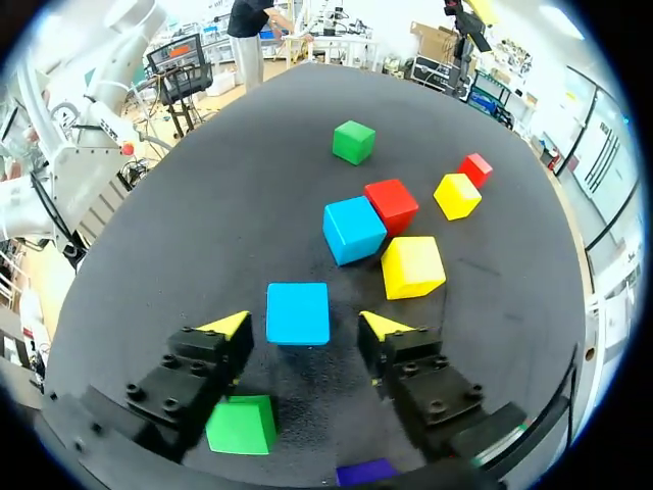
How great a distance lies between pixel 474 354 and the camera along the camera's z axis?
0.345ft

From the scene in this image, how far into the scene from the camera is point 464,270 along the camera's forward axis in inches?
5.59

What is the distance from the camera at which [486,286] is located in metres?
0.133

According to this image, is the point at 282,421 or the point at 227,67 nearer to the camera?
the point at 282,421

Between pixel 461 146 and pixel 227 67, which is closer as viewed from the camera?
pixel 461 146

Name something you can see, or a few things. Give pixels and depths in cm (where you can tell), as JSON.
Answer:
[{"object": "blue cube", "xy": [297, 313], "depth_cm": 9.7}, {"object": "green cube", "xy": [242, 423]}]

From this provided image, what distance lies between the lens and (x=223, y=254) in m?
0.146

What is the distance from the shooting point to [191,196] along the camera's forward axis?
0.176 m

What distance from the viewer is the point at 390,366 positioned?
2.55 inches

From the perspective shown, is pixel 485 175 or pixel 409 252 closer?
pixel 409 252

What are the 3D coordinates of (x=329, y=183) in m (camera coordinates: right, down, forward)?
(0.014, -0.048, 0.185)

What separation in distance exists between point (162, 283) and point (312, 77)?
0.448 meters

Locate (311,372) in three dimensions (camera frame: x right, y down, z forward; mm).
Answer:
(-1, 77, 107)

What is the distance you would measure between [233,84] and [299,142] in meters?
3.031

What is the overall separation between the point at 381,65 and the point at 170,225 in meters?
4.231

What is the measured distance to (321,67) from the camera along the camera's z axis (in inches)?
15.96

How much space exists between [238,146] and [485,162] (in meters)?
0.284

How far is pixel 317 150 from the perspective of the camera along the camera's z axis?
0.210 meters
